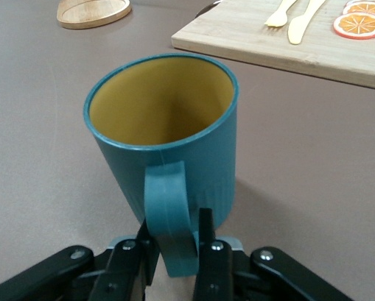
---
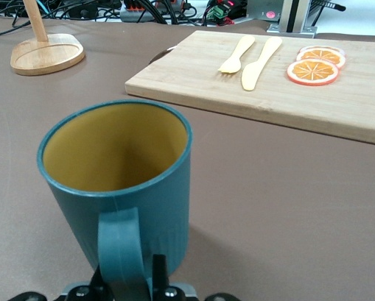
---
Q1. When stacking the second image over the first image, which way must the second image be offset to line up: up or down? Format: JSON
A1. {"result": "up"}

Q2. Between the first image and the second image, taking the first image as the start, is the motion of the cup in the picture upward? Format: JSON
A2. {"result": "no"}

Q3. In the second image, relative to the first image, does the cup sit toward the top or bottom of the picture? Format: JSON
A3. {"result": "bottom"}

